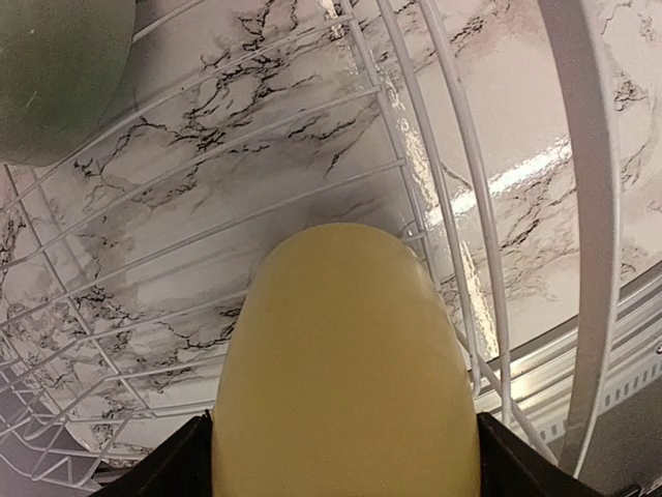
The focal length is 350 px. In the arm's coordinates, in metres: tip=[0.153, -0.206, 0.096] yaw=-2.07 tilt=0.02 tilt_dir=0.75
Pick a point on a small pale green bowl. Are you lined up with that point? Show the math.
Small pale green bowl: pixel (63, 47)
Where the gripper would land: (344, 286)
Gap right in the picture ≈ -0.095 m
Gap up in the picture ≈ 0.121 m
Picture right, in the arm's axes = (cos(yaw), sin(yaw)) = (cos(-2.07), sin(-2.07)) = (-0.479, -0.878)
Picture up, in the arm's axes = (-sin(yaw), cos(yaw)) = (0.878, -0.479)
Move = gap right × picture right + gap up × picture up = -0.095 × (-0.479, -0.878) + 0.121 × (0.878, -0.479) = (0.152, 0.025) m
Goal = tip + move = (0.153, -0.206) + (0.152, 0.025) = (0.305, -0.181) m
Length of the move = √(0.152² + 0.025²) = 0.154 m
Lined up (within 0.02 m)? 0.154 ≥ 0.02, so no
